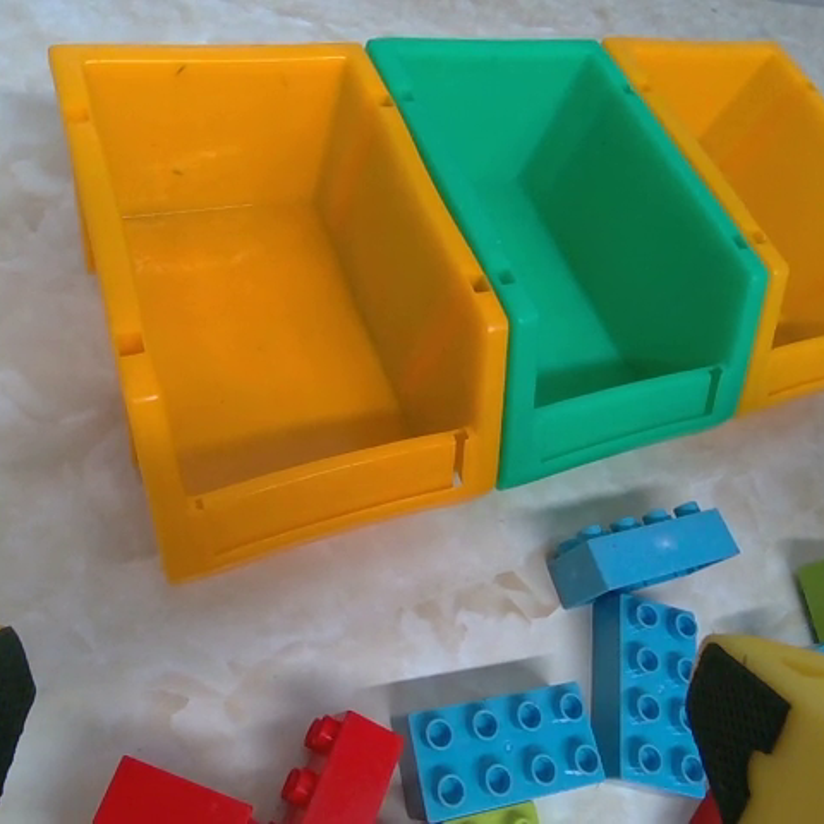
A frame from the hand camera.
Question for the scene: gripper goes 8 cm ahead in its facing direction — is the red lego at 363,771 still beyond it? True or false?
false
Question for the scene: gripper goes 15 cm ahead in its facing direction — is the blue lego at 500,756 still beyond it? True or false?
false
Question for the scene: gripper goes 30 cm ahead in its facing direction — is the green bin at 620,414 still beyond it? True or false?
false
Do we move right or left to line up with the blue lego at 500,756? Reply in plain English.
To center on the blue lego at 500,756, the arm must translate right.
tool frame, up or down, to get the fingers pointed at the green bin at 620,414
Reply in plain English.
To aim directly at the green bin at 620,414, the end effector must shift, in its own frame, down.
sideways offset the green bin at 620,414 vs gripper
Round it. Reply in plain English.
Measured left/right from the fingertips, the green bin at 620,414 sits 0.10 m to the right.
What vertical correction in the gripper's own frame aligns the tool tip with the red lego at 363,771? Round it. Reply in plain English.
For the arm to point straight at the red lego at 363,771, its up/down shift in gripper coordinates is 0.10 m down.
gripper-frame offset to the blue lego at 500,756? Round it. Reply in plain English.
Measured from the fingertips in gripper coordinates, the blue lego at 500,756 lies 0.05 m to the right, 0.12 m down and 0.08 m forward.
